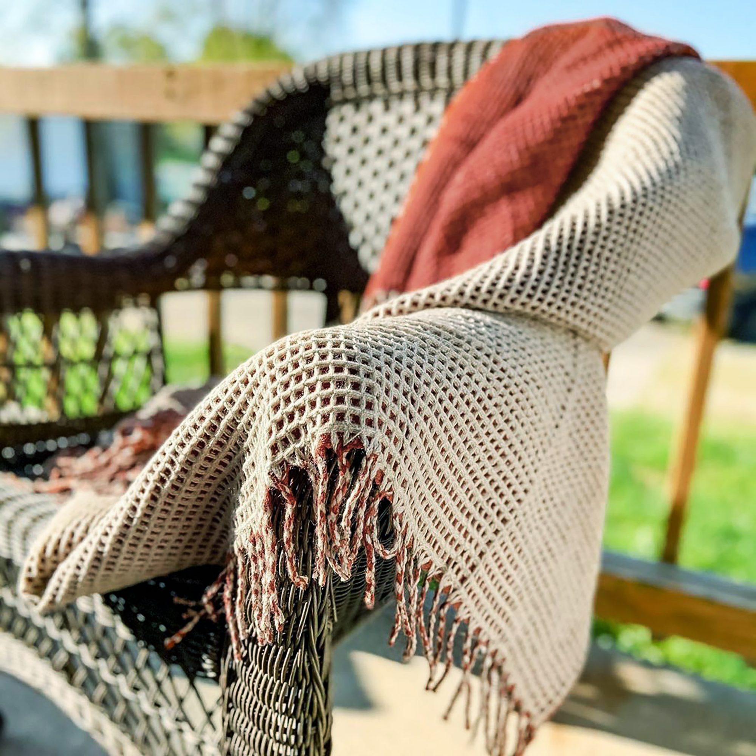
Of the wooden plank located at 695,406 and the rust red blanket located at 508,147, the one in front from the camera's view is the rust red blanket.
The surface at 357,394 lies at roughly 1.17 meters from the camera.
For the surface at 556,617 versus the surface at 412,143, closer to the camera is the surface at 556,617.
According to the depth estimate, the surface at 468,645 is 1.36 meters from the camera.
